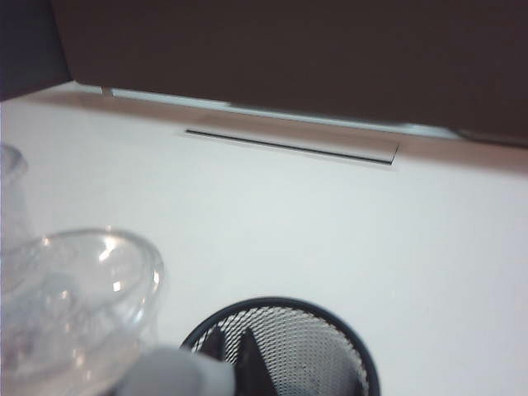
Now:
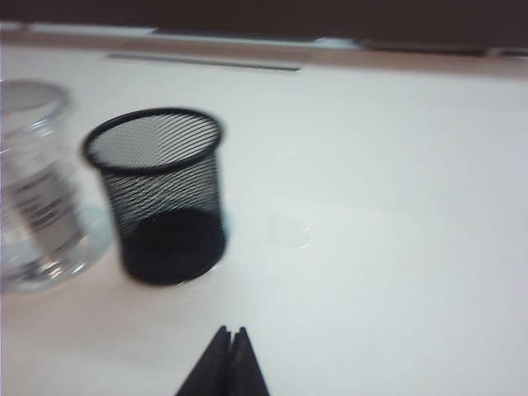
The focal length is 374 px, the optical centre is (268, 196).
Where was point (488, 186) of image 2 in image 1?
out of view
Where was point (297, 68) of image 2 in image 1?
[391, 161]
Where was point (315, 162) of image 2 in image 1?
[440, 312]
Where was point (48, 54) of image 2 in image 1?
[126, 125]
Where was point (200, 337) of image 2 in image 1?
out of view
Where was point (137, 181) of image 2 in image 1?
out of view
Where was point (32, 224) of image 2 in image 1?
out of view
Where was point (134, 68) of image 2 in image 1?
[213, 149]
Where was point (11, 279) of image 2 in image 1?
out of view
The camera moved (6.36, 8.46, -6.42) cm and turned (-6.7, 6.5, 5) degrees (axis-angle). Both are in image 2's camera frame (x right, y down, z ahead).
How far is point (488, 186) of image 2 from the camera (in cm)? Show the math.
Match in image 1: out of view, so can't triangulate
Depth by eye: about 36.8 cm
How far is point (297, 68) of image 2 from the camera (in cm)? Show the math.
Match in image 1: (391, 161)
Lens distortion: small
Corrected for the turn = (391, 161) rotated by (6.7, -6.5, -5) degrees = (342, 109)
Disparity in x = 342 - 297 = 45 px
Pixels from centre = 342 - 268 = 74 px
Depth = (focal length * move right - pixels from centre * move ahead) / disparity = (374 * 6.36 - 74 * (-6.42)) / 45 = (2378.64 - (-475.08)) / 45 = 2853.72 / 45 = 63.4 cm
